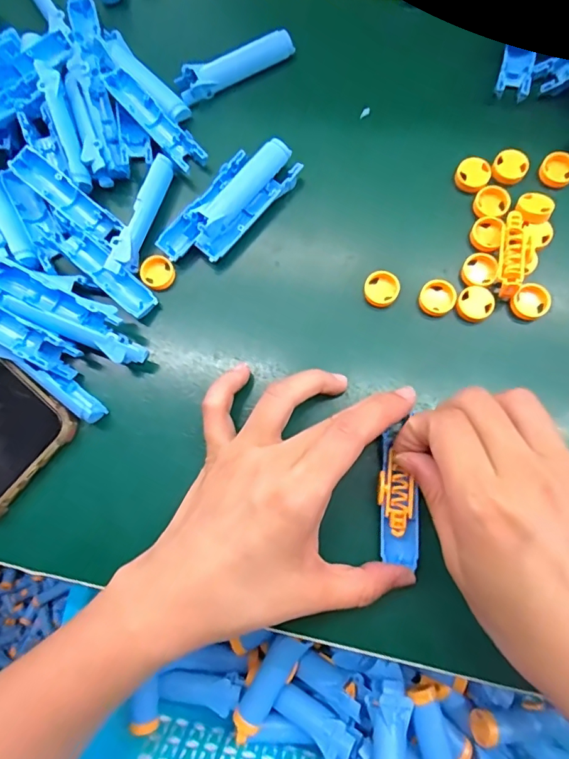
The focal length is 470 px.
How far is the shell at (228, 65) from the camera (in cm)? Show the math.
Edge pixels: (178, 88), (292, 41)
True size ~ 7.9 cm
Size in pixels = sqrt((292 - 178)**2 + (88 - 41)**2) = 123 px
Distance from the camera = focal length * true size / size in pixels = 470 * 7.9 / 123 = 30.2 cm
